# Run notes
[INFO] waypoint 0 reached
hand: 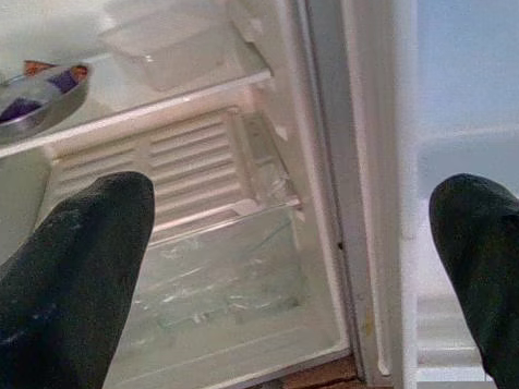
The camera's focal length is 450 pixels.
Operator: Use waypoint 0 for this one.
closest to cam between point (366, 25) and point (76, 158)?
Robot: point (366, 25)
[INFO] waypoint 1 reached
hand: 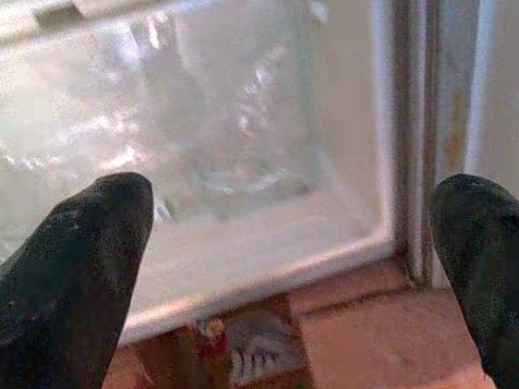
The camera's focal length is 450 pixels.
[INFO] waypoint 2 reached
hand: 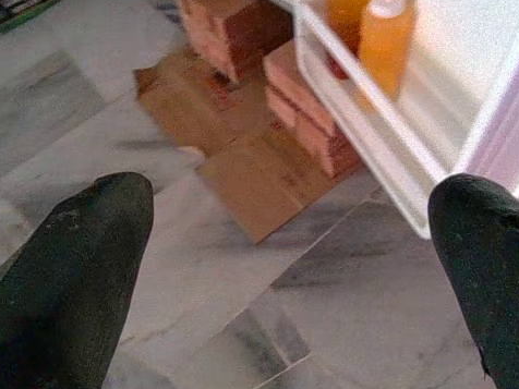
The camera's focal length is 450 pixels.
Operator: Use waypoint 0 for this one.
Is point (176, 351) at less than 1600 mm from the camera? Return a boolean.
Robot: true
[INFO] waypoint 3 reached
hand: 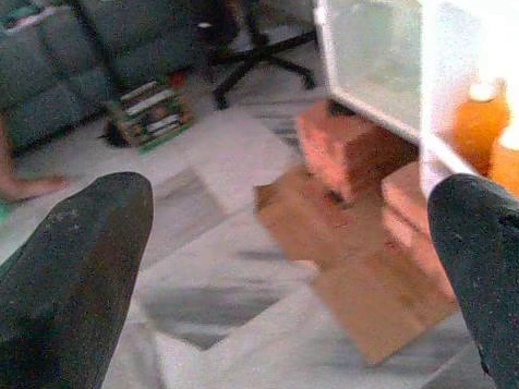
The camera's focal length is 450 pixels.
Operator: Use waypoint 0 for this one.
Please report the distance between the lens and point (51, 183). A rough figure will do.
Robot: about 663 mm
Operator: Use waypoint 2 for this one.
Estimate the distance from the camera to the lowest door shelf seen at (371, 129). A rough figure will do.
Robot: about 543 mm
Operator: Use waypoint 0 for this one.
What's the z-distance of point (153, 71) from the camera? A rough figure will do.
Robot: about 463 mm
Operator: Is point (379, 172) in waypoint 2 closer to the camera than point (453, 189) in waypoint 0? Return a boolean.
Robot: false
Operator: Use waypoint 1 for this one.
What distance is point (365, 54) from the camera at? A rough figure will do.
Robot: about 301 mm
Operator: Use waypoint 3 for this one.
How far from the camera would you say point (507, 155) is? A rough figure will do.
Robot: about 536 mm
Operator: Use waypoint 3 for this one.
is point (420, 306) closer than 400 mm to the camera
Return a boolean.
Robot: false
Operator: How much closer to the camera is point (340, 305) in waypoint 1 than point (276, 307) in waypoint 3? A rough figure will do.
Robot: 596 mm
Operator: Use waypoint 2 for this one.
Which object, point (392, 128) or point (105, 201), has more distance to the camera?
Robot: point (392, 128)
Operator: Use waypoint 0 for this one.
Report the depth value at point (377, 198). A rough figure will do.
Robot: about 333 mm
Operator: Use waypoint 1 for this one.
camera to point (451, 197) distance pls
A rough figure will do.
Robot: about 93 mm
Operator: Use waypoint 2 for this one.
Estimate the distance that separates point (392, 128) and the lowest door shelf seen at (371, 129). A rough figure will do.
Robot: about 25 mm
